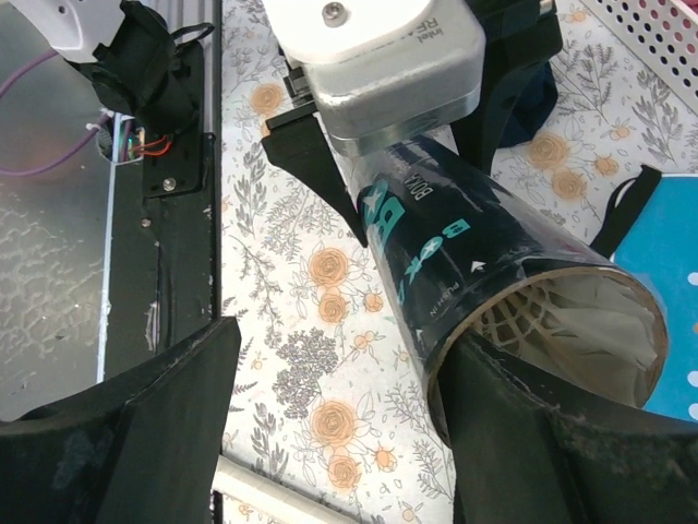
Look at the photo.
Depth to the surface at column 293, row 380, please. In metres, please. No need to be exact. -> Approximately 0.44 m.
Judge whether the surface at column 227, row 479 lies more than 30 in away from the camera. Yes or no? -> No.
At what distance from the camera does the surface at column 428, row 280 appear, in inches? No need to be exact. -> Roughly 6 in from the viewpoint.
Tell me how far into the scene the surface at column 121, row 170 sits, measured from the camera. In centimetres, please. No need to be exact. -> Depth: 54 cm.
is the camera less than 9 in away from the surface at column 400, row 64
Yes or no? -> Yes.
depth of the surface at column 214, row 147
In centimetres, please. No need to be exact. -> Close to 53 cm.
